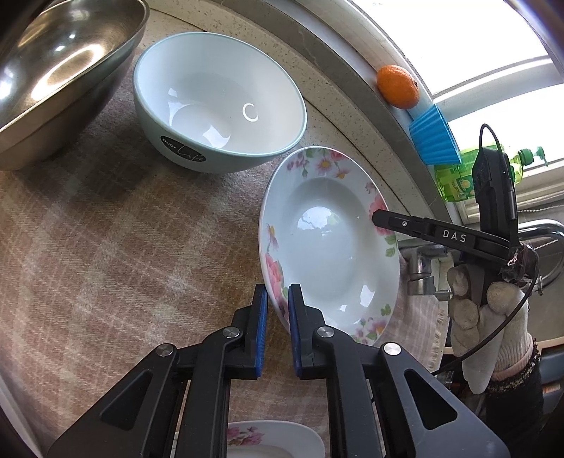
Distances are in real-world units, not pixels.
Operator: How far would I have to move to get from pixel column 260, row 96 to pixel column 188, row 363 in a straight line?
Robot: 0.161m.
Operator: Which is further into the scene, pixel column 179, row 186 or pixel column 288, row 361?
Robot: Pixel column 288, row 361.
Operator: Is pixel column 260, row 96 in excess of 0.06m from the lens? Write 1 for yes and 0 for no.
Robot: 1
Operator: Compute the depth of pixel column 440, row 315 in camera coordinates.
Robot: 0.432m.
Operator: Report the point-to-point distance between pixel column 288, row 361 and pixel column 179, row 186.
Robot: 0.152m.
